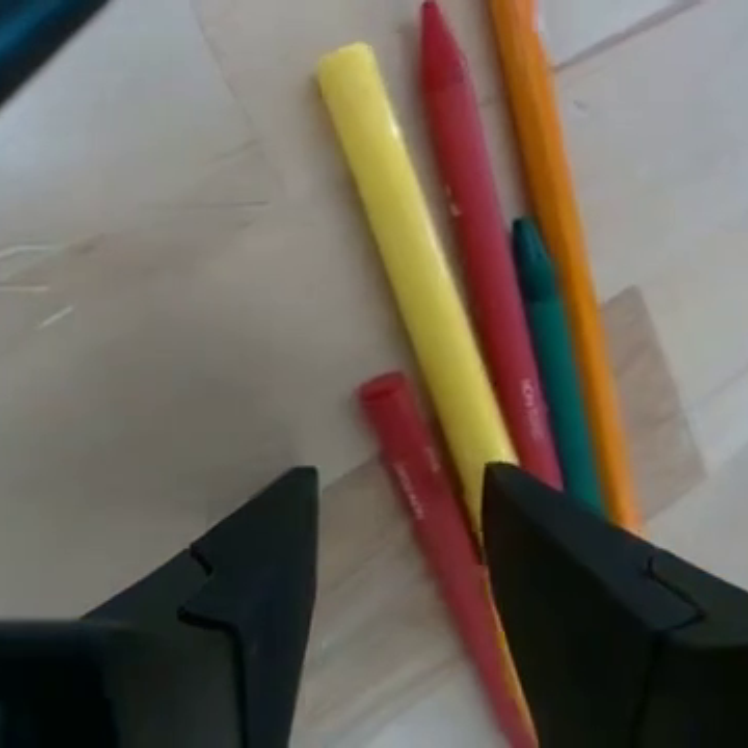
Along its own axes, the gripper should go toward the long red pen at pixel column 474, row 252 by 12 millimetres right and 37 millimetres up.
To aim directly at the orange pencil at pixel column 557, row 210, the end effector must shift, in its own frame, up.
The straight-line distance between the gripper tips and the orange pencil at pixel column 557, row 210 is 57 millimetres.
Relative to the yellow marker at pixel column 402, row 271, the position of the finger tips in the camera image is lower.
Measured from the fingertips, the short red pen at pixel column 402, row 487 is 8 millimetres away.
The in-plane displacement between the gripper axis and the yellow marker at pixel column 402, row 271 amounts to 1 millimetre left and 35 millimetres up.
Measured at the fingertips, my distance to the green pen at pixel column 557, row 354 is 40 millimetres.
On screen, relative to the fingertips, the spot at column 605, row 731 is lower.
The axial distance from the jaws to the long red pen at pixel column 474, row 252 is 20 millimetres.
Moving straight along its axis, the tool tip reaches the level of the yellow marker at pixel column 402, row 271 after 13 millimetres.
